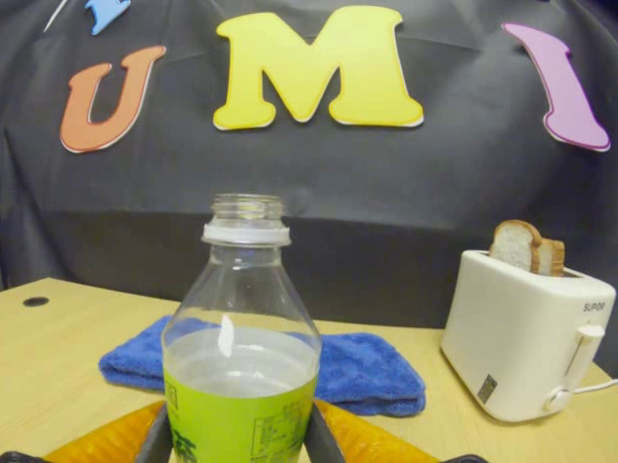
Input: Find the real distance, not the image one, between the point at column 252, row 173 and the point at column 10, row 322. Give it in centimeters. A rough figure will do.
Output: 52 cm.
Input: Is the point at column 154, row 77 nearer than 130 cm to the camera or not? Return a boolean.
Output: True
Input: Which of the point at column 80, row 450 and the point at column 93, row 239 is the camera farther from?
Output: The point at column 93, row 239.
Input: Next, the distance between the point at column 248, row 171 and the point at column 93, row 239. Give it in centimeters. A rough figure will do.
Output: 39 cm.
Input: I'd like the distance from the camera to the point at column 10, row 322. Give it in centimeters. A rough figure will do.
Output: 34 cm.
